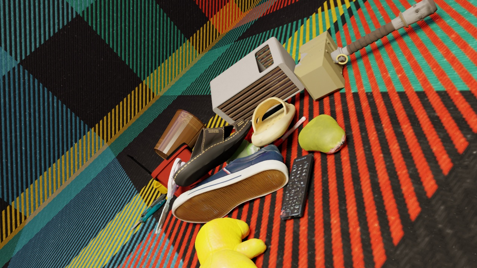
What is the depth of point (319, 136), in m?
0.68
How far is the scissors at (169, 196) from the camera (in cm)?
74.3
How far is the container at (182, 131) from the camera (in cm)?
124.3
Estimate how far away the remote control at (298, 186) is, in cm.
65.6
